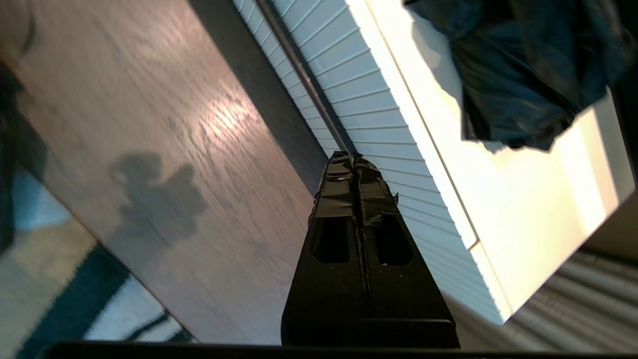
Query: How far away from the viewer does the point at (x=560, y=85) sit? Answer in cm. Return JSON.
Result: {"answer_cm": 28.1}
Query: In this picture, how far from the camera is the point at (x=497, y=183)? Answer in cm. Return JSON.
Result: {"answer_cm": 39.4}
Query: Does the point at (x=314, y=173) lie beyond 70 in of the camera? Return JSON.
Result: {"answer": false}
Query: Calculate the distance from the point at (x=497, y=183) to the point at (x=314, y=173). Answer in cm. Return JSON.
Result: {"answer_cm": 42.8}
